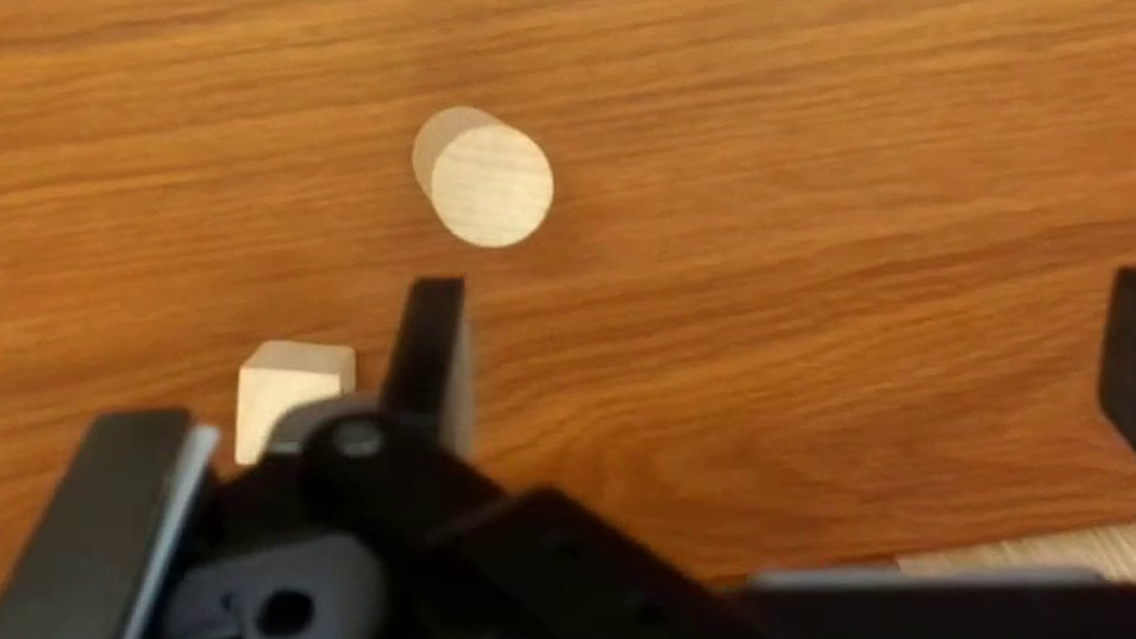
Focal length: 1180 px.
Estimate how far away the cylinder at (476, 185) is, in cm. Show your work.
Real span ≈ 3.1 cm
Opposite edges: (452, 234), (507, 124)
Apparent span = √((507 − 452)² + (234 − 124)²) = 123 px
Depth = focal length × real span / apparent span = 1180 × 3.1 / 123 = 29.7 cm
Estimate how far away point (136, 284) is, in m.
0.35
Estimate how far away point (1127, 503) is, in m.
0.37
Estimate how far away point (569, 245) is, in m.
0.35
